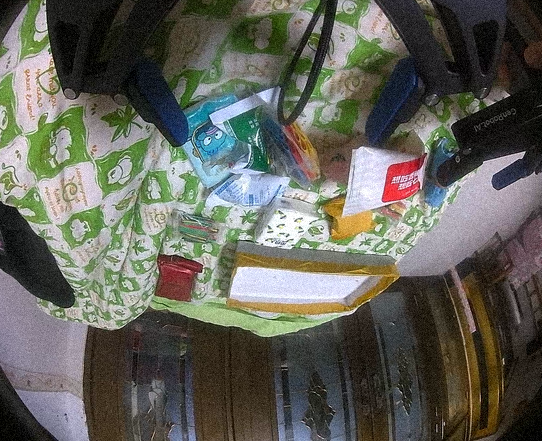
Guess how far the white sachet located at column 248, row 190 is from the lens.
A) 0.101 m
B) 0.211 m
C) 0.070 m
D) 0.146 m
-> B
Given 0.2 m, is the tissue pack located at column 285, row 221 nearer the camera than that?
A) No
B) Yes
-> A
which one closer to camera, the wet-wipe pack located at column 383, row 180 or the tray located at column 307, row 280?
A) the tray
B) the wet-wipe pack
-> B
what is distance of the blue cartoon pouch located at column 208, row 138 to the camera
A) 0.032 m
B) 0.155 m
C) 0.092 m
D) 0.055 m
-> B
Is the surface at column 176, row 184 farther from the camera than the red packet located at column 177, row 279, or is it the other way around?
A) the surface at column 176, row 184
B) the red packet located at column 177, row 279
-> B
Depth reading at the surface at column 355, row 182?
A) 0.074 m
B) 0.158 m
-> B
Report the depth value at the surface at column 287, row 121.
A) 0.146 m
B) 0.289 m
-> A
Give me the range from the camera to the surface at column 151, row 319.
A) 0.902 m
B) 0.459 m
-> A
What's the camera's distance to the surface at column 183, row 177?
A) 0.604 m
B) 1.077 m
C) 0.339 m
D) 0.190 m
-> D
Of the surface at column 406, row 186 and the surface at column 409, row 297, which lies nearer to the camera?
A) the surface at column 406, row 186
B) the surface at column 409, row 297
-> A
